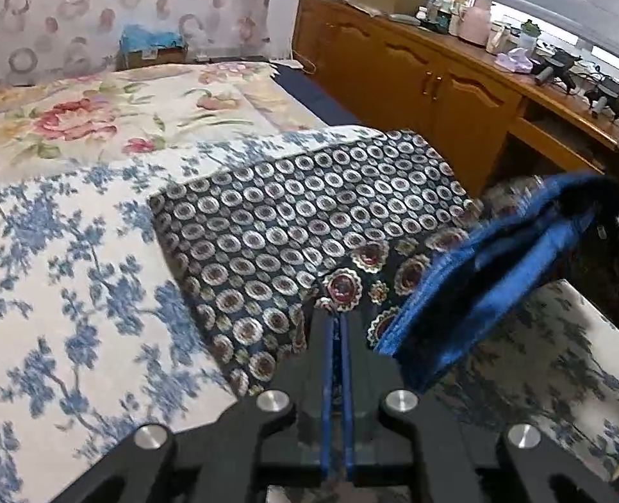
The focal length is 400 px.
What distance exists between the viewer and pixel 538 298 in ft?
1.034

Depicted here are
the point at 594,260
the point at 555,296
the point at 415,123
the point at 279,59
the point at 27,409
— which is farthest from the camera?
the point at 279,59

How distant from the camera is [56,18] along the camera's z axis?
1.357 meters

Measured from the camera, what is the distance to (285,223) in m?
0.327

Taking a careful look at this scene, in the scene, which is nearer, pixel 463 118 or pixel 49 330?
pixel 49 330

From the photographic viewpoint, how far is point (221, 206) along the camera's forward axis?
324mm

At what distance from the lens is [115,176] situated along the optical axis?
342 millimetres

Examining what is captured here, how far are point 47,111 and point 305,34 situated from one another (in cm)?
156.8

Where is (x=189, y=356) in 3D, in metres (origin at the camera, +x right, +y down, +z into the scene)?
(-0.074, 0.065, 0.229)

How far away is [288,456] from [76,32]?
2.120 m

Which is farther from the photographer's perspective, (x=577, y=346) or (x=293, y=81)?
(x=293, y=81)

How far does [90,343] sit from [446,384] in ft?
0.758

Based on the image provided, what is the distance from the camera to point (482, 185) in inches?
53.80

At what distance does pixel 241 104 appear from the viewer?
3.778ft

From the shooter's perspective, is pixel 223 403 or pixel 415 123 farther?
pixel 415 123

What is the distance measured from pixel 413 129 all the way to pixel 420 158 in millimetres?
1275

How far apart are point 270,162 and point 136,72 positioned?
3.893 ft

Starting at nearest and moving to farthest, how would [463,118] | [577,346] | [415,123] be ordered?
1. [577,346]
2. [463,118]
3. [415,123]

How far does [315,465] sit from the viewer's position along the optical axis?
70 millimetres

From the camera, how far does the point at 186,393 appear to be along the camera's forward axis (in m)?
0.210

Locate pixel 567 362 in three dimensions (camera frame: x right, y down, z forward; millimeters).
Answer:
(209, 97, 264)

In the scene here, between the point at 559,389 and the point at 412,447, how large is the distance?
0.253 meters

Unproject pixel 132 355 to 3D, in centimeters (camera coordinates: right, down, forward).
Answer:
(-10.9, 6.5, 22.0)
